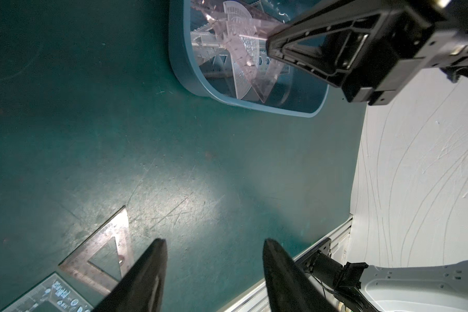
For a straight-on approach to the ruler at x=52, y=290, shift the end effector 14.9cm left and 9.0cm down.
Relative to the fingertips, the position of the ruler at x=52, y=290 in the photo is lower.
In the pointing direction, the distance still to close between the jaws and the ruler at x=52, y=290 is 2.6cm.
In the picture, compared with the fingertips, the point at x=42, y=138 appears higher.
